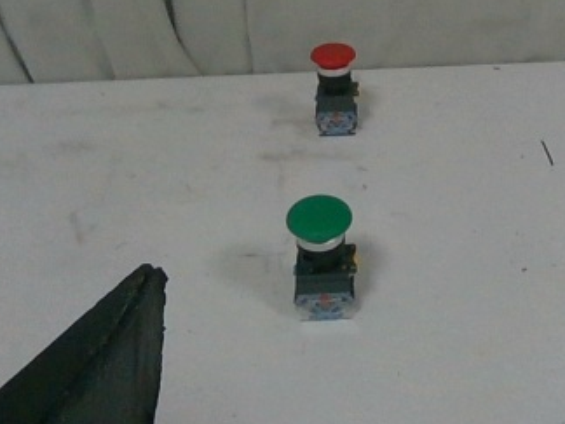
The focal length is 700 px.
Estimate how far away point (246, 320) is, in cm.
43.6
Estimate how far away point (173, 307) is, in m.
0.447
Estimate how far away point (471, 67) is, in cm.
71.1
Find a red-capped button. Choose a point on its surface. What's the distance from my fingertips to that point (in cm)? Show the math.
Where the fingertips would meet: pixel (418, 267), depth ≈ 10.0 cm
Red-capped button: pixel (333, 54), depth ≈ 58.3 cm
Ahead = object depth - fingertip depth = 58.3 - 10.0 = 48.3 cm
Right of the fingertips ≈ -3.3 cm
Down from the fingertips ≈ -7.0 cm
Total distance = sqrt(ahead^2 + right^2 + down^2) = sqrt(48.3^2 + (-3.3)^2 + (-7.0)^2) = 48.9 cm
